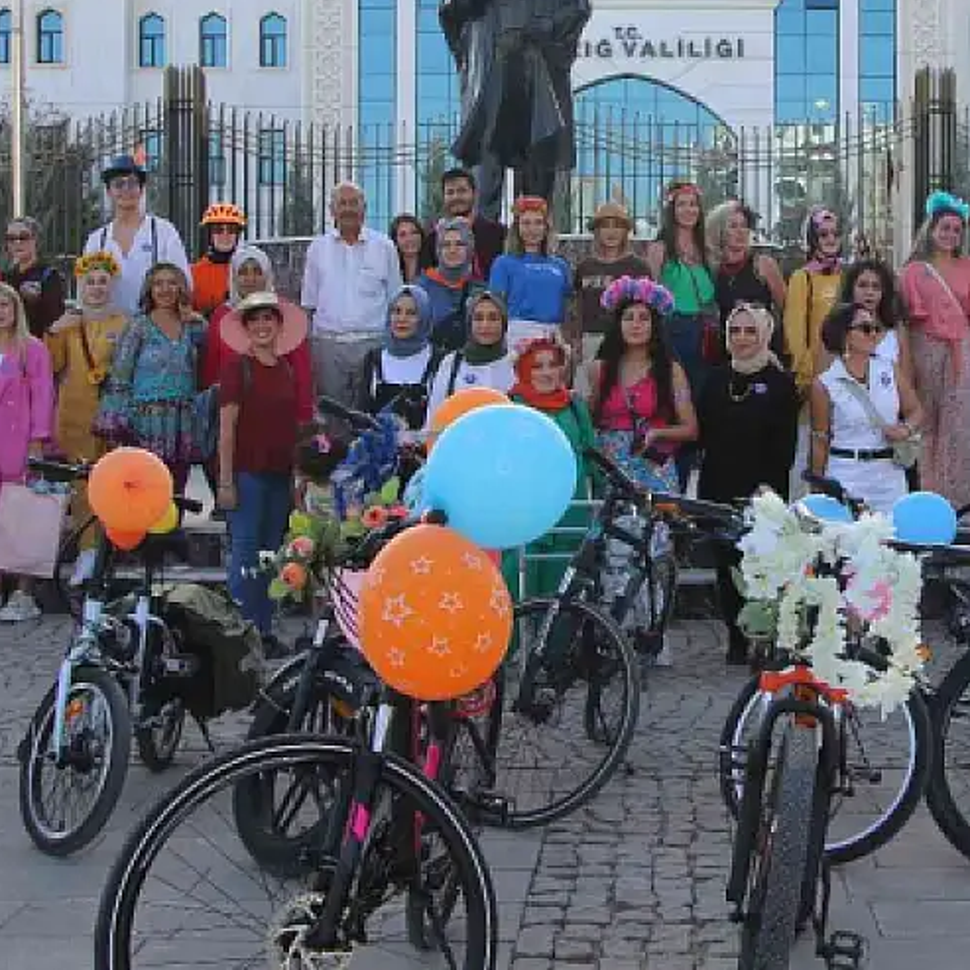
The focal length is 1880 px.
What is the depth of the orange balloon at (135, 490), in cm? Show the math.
Opposite edges: (132, 447), (132, 533)
Real span ≈ 26.2 cm
Span in pixels = 533 − 447 = 86 px
Distance from the camera = focal length × real span ÷ span in pixels = 1880 × 26.2 ÷ 86 = 572.7 cm
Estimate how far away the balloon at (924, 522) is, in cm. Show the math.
Opposite edges: (890, 519), (957, 519)
Real span ≈ 18.2 cm
Span in pixels = 957 − 890 = 67 px
Distance from the camera = focal length × real span ÷ span in pixels = 1880 × 18.2 ÷ 67 = 510.7 cm
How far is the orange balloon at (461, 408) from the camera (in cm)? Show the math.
Opposite edges: (426, 446), (507, 395)
Real span ≈ 25.7 cm
Span in pixels = √((507 − 426)² + (446 − 395)²) = 96 px
Distance from the camera = focal length × real span ÷ span in pixels = 1880 × 25.7 ÷ 96 = 503.3 cm
